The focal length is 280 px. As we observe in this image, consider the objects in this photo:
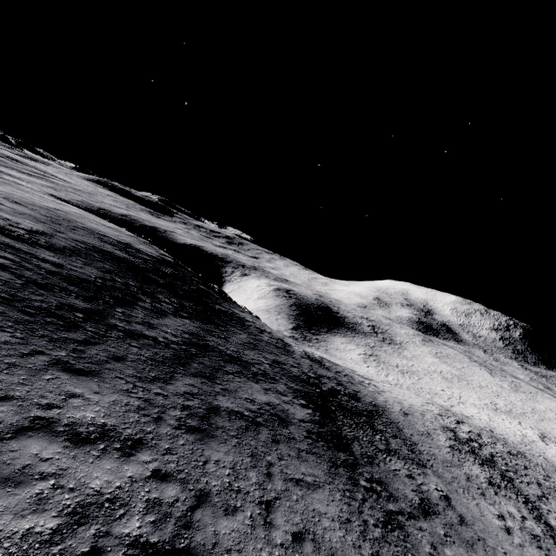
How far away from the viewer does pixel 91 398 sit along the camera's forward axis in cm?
791

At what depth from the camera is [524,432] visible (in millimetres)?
45188

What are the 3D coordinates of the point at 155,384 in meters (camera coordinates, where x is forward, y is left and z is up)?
(10.33, 4.53, -3.95)

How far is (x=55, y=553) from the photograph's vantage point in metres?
4.42

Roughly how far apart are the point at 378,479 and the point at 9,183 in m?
39.3

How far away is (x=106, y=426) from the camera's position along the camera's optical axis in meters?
7.29

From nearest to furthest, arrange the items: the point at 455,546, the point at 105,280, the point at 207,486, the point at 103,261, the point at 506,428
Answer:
the point at 207,486 < the point at 455,546 < the point at 105,280 < the point at 103,261 < the point at 506,428

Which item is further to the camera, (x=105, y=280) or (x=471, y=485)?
(x=471, y=485)

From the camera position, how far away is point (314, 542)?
778cm

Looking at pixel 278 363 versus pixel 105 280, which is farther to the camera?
pixel 278 363

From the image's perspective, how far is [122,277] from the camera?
722 inches

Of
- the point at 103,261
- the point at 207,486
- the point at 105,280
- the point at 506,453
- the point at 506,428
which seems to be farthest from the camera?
the point at 506,428

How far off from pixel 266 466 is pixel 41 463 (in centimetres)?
666

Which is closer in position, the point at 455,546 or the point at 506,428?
the point at 455,546

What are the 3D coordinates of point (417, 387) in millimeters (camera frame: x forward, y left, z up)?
(57375, -28777, -22502)

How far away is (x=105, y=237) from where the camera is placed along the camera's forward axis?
961 inches

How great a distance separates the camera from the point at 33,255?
14031 millimetres

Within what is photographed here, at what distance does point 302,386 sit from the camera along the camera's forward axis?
20.5 m

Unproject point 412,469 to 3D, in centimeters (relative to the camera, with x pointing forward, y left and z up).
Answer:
(1770, -855, -1220)

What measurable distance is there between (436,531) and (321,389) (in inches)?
423

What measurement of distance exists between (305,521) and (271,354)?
1479cm

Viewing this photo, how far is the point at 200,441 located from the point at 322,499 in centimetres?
494

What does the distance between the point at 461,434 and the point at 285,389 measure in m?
24.7
